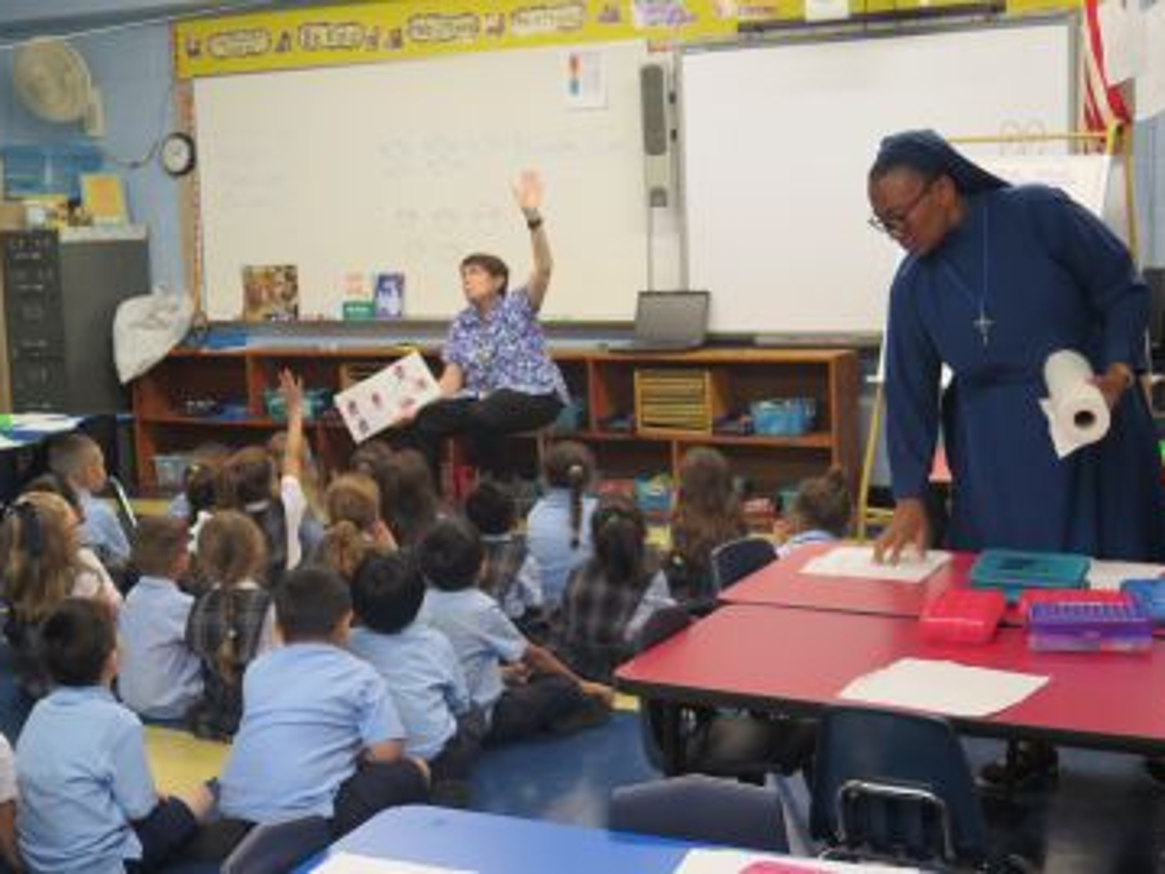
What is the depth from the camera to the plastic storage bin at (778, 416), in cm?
784.4
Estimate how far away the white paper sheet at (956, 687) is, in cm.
266.2
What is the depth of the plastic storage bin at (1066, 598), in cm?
296.1
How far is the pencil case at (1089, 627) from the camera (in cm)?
281.6
